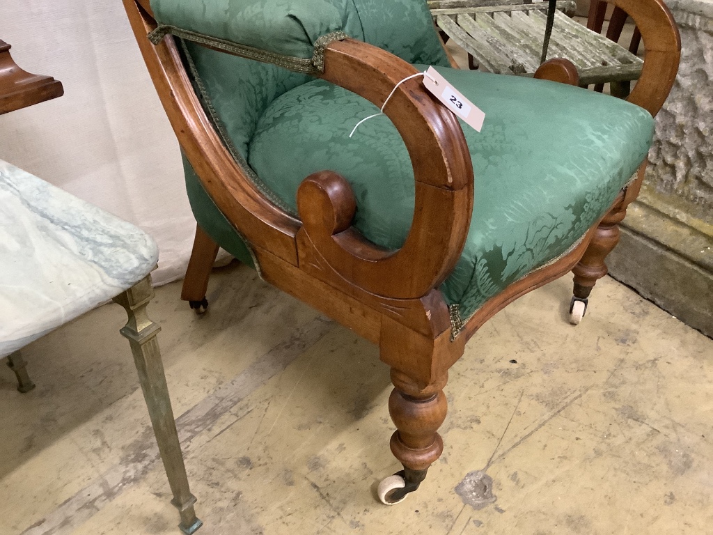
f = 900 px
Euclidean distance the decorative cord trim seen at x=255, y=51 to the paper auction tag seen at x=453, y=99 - 0.3 metres
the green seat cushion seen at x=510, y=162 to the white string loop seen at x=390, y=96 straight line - 0.4 metres
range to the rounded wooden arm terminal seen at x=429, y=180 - 1.3 metres
